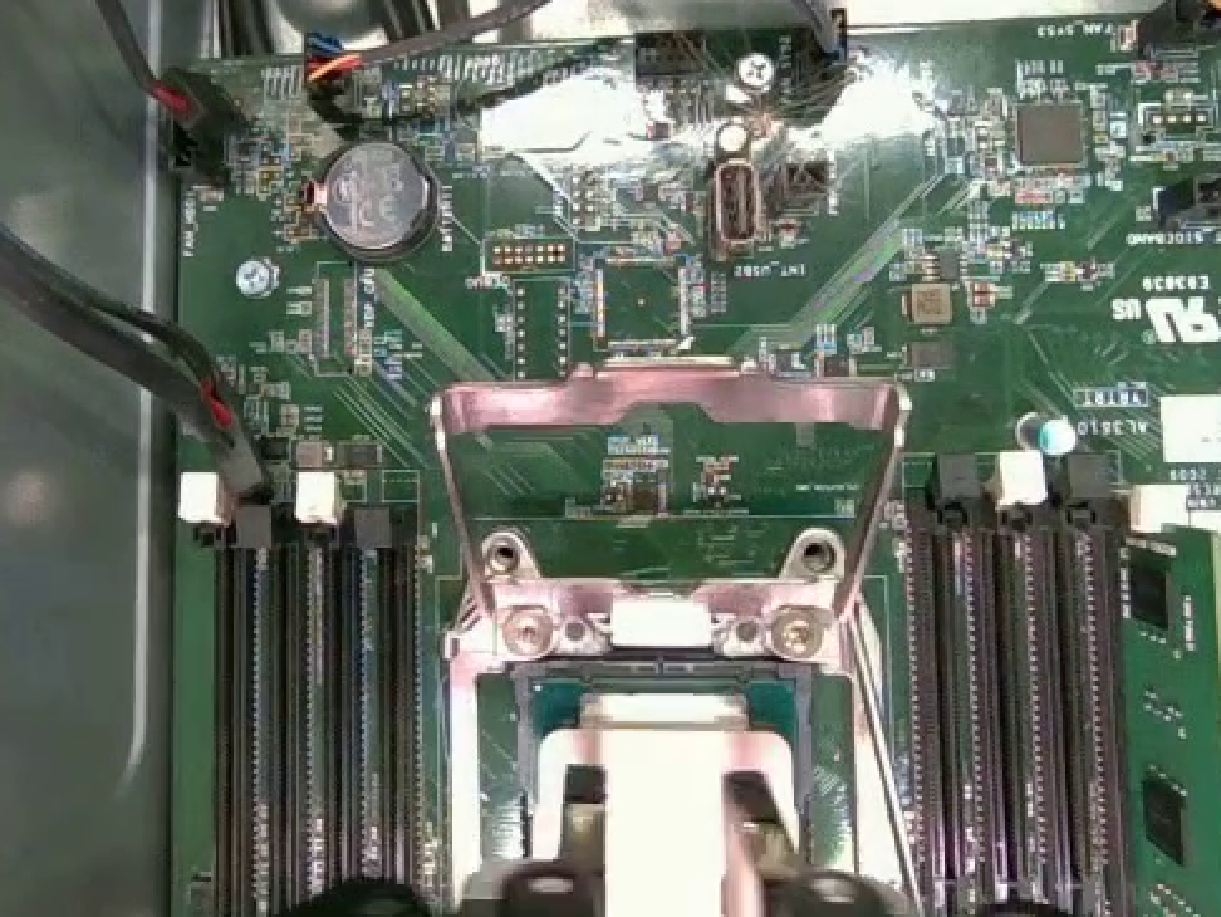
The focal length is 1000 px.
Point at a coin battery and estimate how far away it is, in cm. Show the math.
Position in the image: (375, 199)
Edge pixels: (332, 155), (419, 242)
Size in pixels = √((419 - 332)² + (242 - 155)²) = 123 px
True size ≈ 2.3 cm
Depth = focal length × true size / size in pixels = 1000 × 2.3 / 123 = 18.7 cm
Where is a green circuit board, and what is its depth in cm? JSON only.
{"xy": [935, 297], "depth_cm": 17.6}
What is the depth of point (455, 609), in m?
0.180
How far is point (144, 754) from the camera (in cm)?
17.8
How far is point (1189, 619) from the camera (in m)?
0.145
